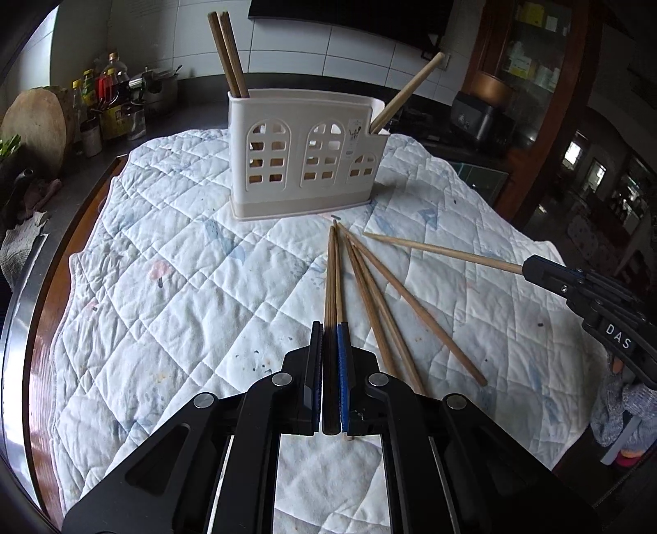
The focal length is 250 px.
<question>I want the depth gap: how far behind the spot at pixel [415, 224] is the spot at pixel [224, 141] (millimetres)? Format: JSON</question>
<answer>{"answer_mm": 101}</answer>
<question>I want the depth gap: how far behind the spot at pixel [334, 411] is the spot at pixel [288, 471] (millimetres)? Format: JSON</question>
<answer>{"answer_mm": 44}</answer>
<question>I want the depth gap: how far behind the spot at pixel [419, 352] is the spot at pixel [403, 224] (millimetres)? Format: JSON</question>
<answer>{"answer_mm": 131}</answer>
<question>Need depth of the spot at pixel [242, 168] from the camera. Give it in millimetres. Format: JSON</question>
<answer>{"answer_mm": 236}</answer>
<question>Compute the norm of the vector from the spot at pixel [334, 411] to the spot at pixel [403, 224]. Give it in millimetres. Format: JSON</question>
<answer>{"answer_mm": 293}</answer>
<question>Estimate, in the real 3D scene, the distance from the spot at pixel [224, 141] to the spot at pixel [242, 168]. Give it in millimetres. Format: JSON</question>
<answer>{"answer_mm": 289}</answer>
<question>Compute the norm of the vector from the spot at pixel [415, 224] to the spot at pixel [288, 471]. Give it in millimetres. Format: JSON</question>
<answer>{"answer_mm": 327}</answer>
